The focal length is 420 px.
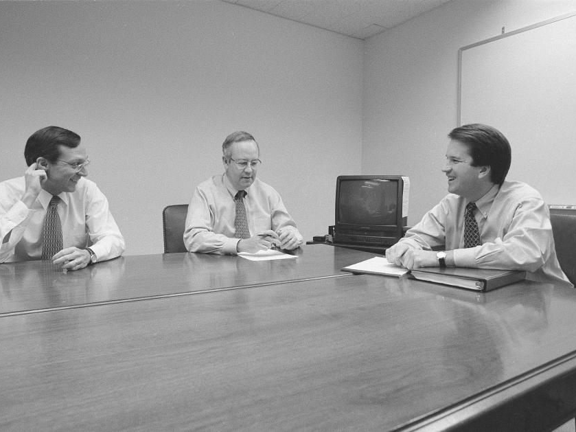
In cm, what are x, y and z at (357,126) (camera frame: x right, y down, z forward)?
(81, -104, 491)

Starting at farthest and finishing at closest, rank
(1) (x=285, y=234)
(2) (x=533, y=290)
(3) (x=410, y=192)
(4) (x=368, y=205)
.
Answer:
(3) (x=410, y=192), (4) (x=368, y=205), (1) (x=285, y=234), (2) (x=533, y=290)

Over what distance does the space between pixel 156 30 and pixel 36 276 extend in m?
2.84

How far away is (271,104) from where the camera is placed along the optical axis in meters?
4.26

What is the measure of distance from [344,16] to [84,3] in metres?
2.41

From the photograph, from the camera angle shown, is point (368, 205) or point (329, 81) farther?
point (329, 81)

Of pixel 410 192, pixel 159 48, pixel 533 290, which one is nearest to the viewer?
pixel 533 290

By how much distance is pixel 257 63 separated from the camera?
164 inches

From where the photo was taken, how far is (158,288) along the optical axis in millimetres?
1306

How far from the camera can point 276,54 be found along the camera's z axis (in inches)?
168

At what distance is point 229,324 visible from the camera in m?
0.94

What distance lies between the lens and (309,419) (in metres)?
0.55

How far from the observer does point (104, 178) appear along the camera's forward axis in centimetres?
347

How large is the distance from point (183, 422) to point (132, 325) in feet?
1.48

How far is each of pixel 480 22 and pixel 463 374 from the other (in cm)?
380

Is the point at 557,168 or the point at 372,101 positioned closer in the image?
the point at 557,168

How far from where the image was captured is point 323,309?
42.1 inches

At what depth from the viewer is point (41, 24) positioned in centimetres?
319

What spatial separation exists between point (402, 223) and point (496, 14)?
205 centimetres

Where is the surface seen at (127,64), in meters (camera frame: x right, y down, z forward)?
(-1.35, -1.28, 3.52)

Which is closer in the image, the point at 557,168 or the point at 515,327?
the point at 515,327

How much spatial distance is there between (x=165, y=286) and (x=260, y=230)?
4.32 ft

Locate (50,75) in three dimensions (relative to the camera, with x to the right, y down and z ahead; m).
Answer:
(-1.84, -1.09, 3.23)
